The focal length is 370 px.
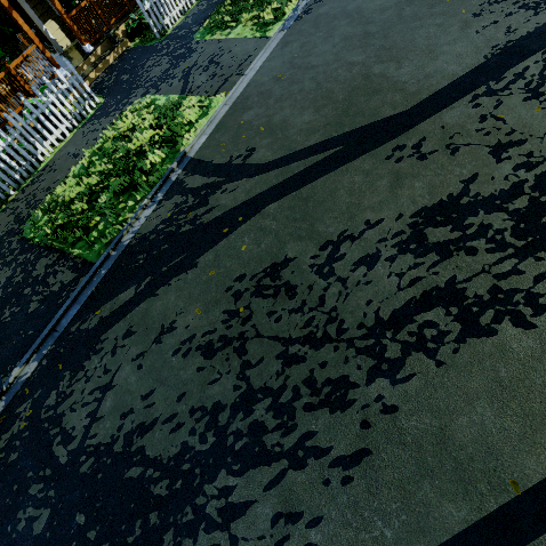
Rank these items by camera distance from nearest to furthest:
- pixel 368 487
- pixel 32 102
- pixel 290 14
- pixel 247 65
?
pixel 368 487
pixel 247 65
pixel 290 14
pixel 32 102

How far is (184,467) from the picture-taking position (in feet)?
13.1

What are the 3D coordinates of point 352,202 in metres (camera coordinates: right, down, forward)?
(1.14, -1.00, 5.21)

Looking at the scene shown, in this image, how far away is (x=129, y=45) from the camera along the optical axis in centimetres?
1171

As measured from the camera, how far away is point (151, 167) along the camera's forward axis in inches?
300

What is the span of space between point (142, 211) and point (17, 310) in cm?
273

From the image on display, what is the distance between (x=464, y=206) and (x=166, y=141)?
6151 millimetres

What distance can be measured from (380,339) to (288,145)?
3962 mm

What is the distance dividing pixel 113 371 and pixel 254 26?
913 centimetres

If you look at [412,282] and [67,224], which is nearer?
[412,282]

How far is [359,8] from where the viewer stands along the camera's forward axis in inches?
326

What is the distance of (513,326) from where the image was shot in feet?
11.8

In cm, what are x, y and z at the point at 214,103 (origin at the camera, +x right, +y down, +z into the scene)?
(-129, -375, 822)

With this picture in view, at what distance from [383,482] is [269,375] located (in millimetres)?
1591

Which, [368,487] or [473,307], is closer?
[368,487]

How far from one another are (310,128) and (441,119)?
7.05ft

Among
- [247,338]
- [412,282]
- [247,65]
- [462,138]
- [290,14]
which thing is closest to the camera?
[412,282]

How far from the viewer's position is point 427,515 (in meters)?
3.03

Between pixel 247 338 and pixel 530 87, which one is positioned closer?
pixel 247 338

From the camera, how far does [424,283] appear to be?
13.7ft

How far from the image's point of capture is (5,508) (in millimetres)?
4495

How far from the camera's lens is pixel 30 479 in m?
4.60

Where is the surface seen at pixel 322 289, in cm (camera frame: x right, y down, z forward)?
(63, 22, 460)
